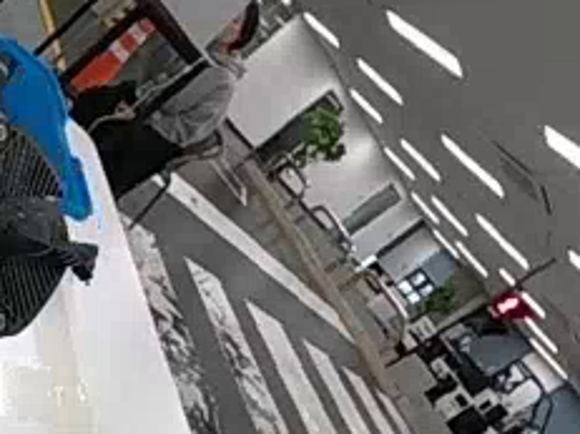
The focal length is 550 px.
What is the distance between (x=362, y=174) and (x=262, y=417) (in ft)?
16.239

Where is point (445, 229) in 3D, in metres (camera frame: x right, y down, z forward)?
(2.082, 0.172, 7.609)

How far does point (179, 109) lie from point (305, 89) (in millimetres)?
4948

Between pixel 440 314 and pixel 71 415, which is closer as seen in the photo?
pixel 71 415

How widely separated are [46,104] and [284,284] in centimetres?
496.0

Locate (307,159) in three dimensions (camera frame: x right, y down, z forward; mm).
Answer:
(214, -759, 7249)

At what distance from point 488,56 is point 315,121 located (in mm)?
2845

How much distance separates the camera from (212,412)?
238.8cm

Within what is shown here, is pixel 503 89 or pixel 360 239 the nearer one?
pixel 503 89

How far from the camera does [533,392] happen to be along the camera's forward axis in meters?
8.276

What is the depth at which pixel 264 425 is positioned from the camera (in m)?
2.797

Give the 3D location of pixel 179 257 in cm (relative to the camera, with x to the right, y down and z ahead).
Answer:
(-69.9, 25.3, 338.4)

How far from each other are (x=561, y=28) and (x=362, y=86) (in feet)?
12.087

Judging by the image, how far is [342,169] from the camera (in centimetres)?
735.7

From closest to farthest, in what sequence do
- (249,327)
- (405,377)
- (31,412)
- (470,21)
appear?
1. (31,412)
2. (249,327)
3. (470,21)
4. (405,377)

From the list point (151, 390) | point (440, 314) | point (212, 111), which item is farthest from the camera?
point (440, 314)

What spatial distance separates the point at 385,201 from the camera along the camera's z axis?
294.66 inches

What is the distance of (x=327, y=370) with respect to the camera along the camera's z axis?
4.715 m

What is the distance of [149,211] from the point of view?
135.30 inches

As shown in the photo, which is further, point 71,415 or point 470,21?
point 470,21

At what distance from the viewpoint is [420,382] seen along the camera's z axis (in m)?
6.966

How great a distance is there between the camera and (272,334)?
4015mm

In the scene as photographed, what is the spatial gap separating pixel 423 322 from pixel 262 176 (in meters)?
2.964
